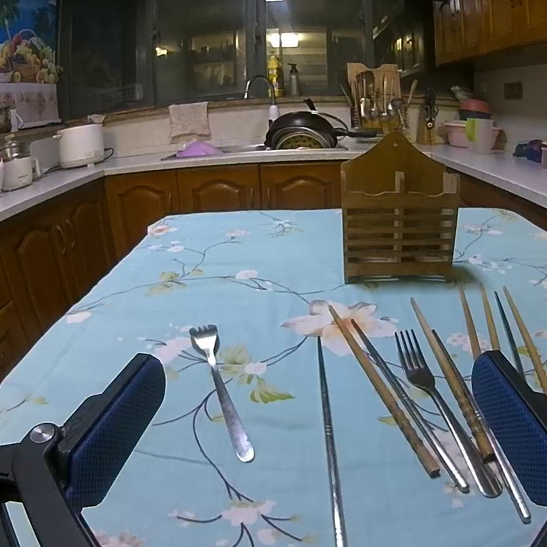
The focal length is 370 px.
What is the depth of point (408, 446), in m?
0.23
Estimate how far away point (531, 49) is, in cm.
112.9
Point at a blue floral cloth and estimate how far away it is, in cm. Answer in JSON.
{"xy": [238, 287], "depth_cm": 46.4}
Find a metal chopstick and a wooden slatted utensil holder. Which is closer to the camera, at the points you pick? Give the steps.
Metal chopstick: pixel (331, 446), depth: about 22.9 cm
Wooden slatted utensil holder: pixel (399, 225), depth: about 44.6 cm
Comparison: 22.9 < 44.6
Answer: metal chopstick
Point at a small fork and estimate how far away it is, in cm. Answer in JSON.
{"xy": [223, 392], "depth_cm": 28.2}
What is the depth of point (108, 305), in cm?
40.9
